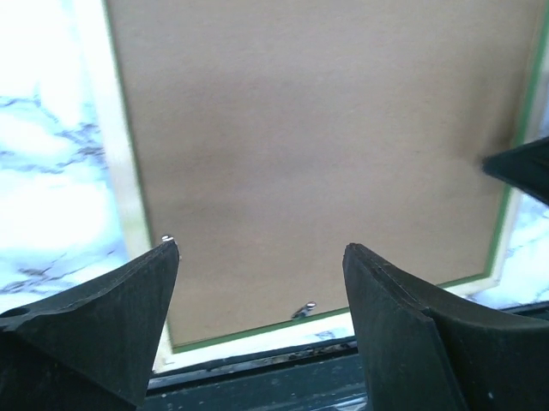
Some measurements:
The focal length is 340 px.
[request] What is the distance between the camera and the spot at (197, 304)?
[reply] The camera sees the spot at (197, 304) at a depth of 26.6 centimetres.
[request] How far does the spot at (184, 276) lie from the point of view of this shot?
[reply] The depth of the spot at (184, 276) is 25.4 centimetres.
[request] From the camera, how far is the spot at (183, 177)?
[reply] Relative to the camera, the spot at (183, 177) sits at a depth of 22.8 centimetres.
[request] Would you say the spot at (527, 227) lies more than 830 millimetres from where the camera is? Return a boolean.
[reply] False
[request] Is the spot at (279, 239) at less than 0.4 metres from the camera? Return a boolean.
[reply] True
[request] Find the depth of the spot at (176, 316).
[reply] Looking through the camera, the spot at (176, 316) is about 26.4 centimetres away.
